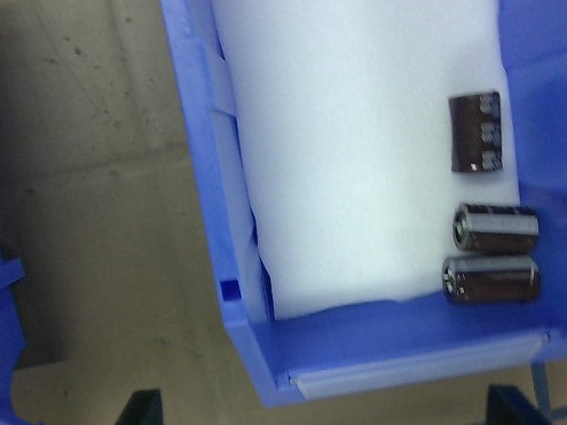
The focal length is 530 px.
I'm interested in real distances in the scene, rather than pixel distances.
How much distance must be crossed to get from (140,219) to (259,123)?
111mm

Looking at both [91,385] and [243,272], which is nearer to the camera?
[243,272]

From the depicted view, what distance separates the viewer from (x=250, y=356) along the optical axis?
27.3cm

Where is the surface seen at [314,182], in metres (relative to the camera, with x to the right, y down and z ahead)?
(0.020, -0.019, 0.345)

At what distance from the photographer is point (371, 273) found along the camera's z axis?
355 millimetres

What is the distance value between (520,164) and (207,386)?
26.7cm

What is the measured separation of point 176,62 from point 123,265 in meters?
0.196

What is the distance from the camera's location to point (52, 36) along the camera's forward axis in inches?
13.92

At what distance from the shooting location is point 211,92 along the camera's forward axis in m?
0.230

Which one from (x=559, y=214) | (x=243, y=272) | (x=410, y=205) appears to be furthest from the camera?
(x=410, y=205)

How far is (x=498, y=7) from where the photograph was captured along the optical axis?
32.6cm

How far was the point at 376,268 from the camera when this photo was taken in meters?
0.354

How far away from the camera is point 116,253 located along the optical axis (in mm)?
376

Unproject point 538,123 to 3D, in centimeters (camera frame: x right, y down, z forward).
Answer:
(15.0, -5.3, 31.0)

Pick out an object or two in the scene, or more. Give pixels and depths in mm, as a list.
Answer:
- ribbed dark block [475, 133]: 315 mm

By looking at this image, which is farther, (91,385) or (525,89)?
(91,385)

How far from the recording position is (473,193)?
0.344 metres

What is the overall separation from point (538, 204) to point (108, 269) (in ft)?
0.955
